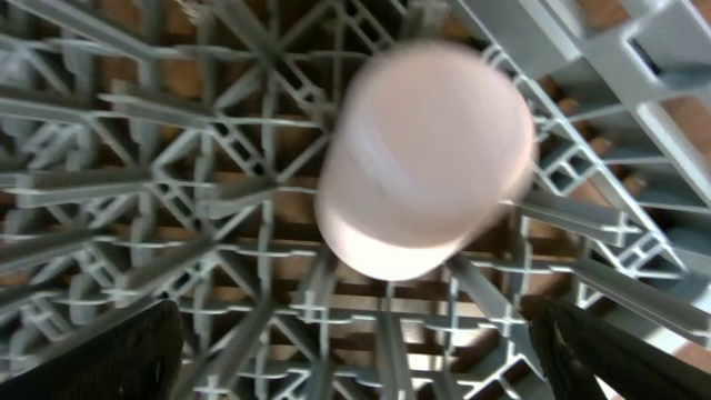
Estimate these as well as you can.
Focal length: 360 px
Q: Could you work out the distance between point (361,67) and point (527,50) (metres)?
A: around 0.08 m
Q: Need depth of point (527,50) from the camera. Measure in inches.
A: around 6 in
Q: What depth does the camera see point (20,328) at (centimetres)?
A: around 23 cm
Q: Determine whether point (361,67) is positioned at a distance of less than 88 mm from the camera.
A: nope
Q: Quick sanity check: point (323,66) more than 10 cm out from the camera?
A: yep
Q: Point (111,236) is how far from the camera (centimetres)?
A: around 21 cm
